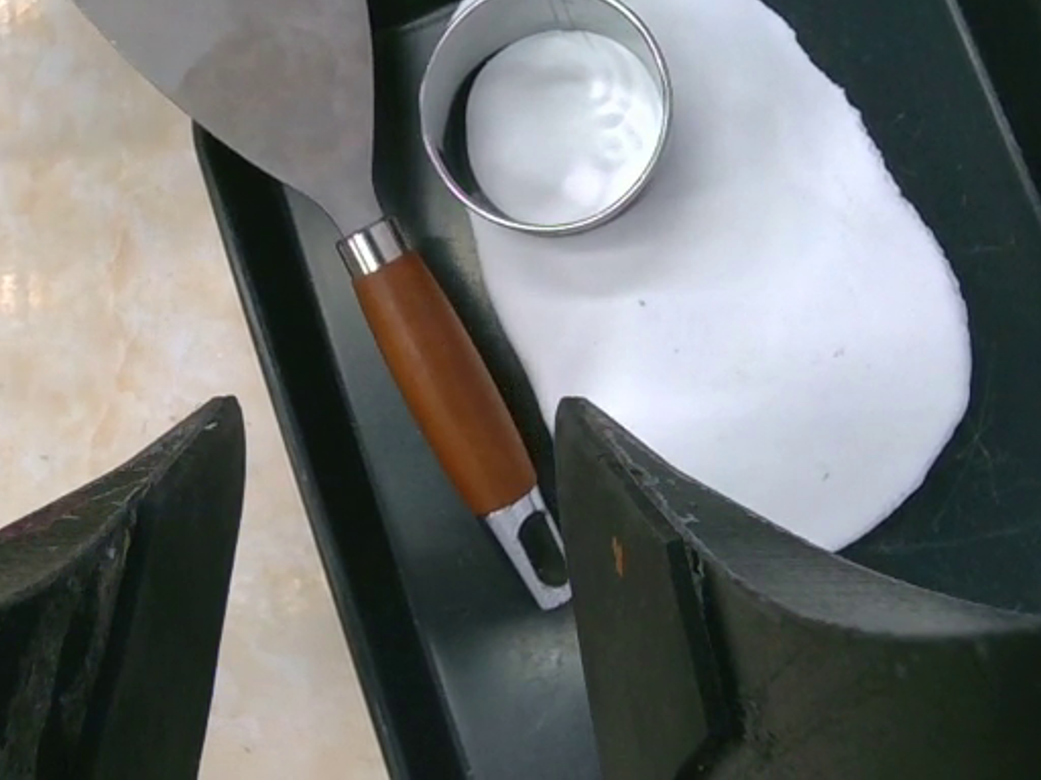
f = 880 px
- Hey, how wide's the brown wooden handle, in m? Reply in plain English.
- It measures about 0.026 metres.
